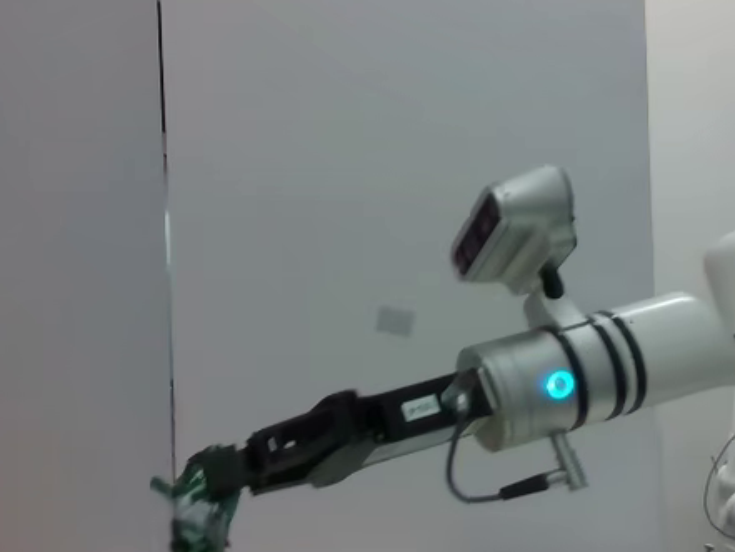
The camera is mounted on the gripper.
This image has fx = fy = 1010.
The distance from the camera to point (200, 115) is 0.87 metres.
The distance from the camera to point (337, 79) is 0.85 metres.
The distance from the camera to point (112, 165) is 0.80 metres.
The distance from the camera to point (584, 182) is 0.80 metres.
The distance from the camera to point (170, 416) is 0.87 metres.
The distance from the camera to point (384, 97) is 0.84 metres.
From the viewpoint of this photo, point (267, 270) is 0.86 metres away.
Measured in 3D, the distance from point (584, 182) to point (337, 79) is 0.22 metres.
